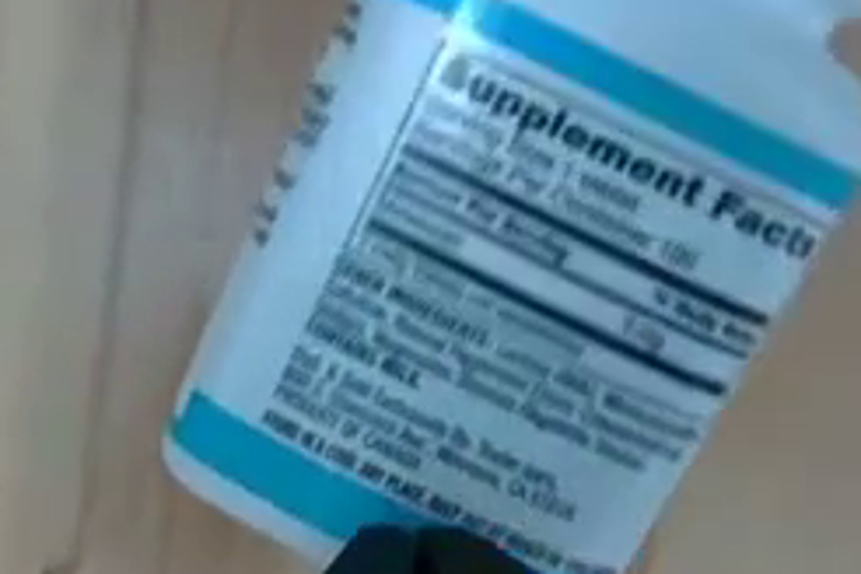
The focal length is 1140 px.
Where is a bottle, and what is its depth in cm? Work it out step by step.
Position in the image: (568, 180)
Edges: (335, 42), (822, 247)
Apparent size = √((822 − 335)² + (247 − 42)²) = 528 px
Actual size ≈ 4.6 cm
Depth = focal length × actual size ÷ apparent size = 1140 × 4.6 ÷ 528 = 9.9 cm
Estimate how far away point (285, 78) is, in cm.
14.6
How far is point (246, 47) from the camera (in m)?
0.15
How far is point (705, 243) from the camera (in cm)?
9.6
